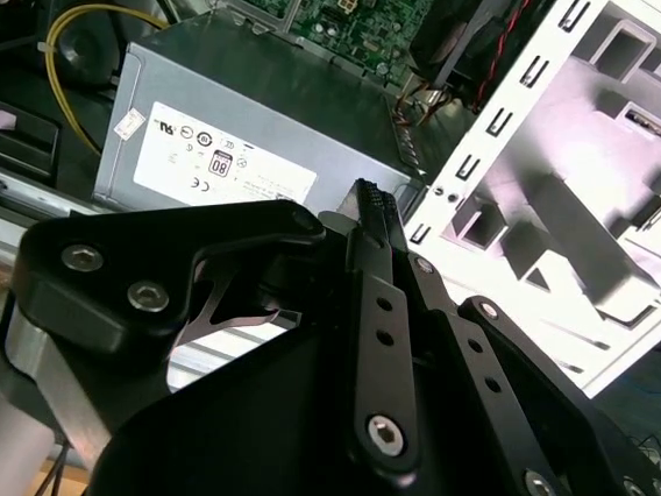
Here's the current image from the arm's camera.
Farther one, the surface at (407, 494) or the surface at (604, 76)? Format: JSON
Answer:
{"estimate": "surface at (604, 76)"}
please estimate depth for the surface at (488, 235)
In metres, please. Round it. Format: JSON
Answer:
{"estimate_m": 0.36}
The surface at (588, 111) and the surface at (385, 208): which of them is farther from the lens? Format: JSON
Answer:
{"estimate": "surface at (588, 111)"}
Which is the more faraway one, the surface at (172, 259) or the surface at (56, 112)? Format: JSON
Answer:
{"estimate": "surface at (56, 112)"}
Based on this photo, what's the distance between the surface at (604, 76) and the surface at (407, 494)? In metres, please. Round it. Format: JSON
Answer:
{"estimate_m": 0.36}
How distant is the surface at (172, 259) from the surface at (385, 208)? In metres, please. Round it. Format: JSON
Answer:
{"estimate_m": 0.08}
